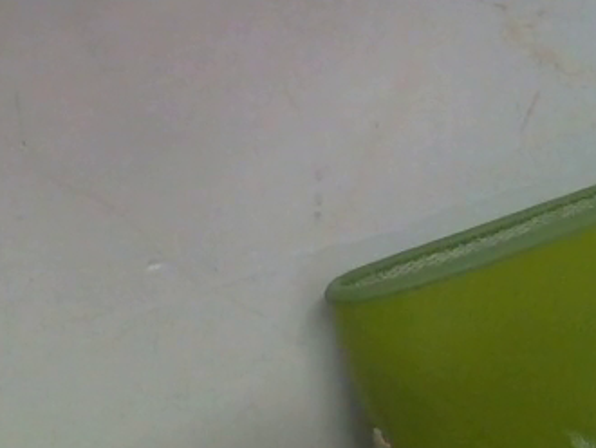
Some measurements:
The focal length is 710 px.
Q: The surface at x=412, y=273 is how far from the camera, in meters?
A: about 0.097 meters
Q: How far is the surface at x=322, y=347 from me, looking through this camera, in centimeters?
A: about 10.2 centimeters
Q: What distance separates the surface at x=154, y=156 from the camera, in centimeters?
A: about 9.5 centimeters
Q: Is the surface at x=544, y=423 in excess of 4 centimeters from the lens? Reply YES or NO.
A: YES
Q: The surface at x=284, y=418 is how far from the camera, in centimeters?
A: about 10.1 centimeters
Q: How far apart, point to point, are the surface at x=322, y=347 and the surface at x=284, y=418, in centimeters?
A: about 1.1 centimeters
